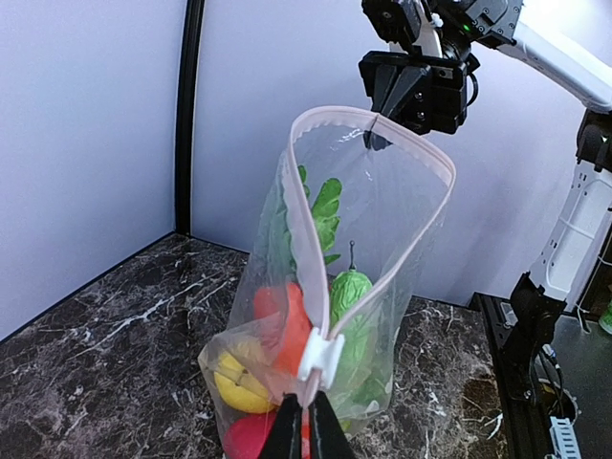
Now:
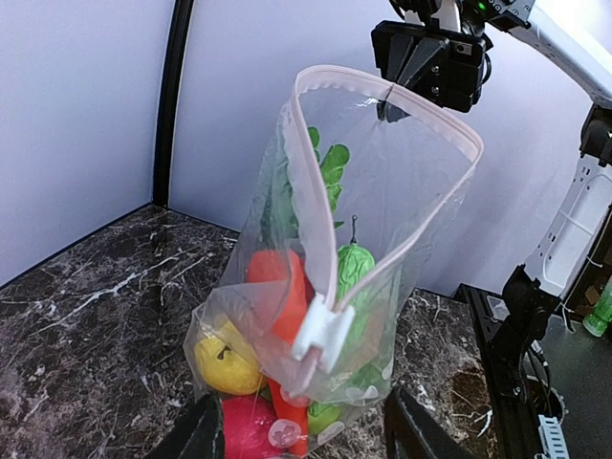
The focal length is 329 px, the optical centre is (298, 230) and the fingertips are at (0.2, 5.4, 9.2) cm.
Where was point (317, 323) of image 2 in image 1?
[315, 351]
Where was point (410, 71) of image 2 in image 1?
[394, 100]
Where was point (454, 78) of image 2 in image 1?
[438, 103]
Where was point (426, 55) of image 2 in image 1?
[408, 84]
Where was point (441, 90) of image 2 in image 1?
[426, 115]
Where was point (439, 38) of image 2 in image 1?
[420, 66]
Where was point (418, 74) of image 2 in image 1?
[401, 102]
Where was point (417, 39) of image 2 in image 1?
[400, 68]
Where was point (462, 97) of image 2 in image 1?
[447, 119]
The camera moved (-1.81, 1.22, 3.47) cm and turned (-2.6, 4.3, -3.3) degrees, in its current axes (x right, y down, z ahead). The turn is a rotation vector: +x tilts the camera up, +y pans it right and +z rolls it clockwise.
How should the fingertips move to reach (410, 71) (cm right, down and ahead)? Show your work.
In image 1: (394, 100)
Lens distortion: too large to triangulate
Estimated depth ≈ 21.9 cm
Right of the camera ≈ 8.5 cm
Down from the camera ≈ -12.1 cm
Offset = (right, down, depth) - fingertips = (8.5, -12.1, 21.9) - (0.2, 5.4, 9.2) = (8.3, -17.5, 12.7) cm
Between the fingers? no
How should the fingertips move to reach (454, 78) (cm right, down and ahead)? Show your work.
In image 1: (438, 103)
Lens distortion: too large to triangulate
Estimated depth ≈ 23.8 cm
Right of the camera ≈ 13.4 cm
Down from the camera ≈ -13.0 cm
Offset = (right, down, depth) - fingertips = (13.4, -13.0, 23.8) - (0.2, 5.4, 9.2) = (13.2, -18.4, 14.6) cm
Between the fingers? no
